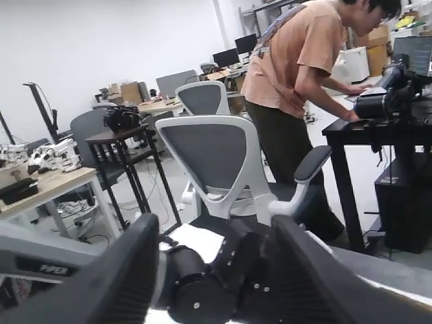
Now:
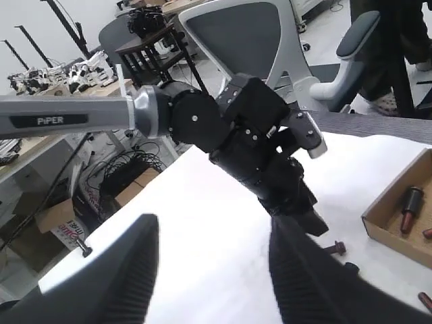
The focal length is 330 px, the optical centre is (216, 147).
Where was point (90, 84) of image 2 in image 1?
[51, 168]
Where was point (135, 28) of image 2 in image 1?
[110, 123]
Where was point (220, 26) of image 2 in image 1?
[192, 137]
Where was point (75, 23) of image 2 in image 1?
[52, 110]
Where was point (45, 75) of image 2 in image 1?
[5, 152]
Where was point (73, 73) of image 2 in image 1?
[37, 155]
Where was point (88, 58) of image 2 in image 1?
[55, 142]
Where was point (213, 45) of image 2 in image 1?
[183, 152]
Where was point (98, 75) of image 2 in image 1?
[63, 160]
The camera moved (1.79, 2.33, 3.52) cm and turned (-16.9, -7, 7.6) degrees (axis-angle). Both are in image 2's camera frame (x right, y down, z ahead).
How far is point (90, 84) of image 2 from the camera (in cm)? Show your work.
Match in image 1: (51, 168)
Lens distortion: small
With the camera's turn undone = (51, 168) rotated by (16.9, 7, -7.6) degrees = (94, 89)
Disparity in y = 89 − 84 = 5 px, too small to triangulate
Depth ≈ 202.0 cm
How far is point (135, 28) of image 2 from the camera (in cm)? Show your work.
Match in image 1: (110, 123)
Lens distortion: small
With the camera's turn undone = (110, 123) rotated by (16.9, 7, -7.6) degrees = (139, 35)
Disparity in y = 35 − 28 = 7 px, too small to triangulate
Depth ≈ 206.7 cm
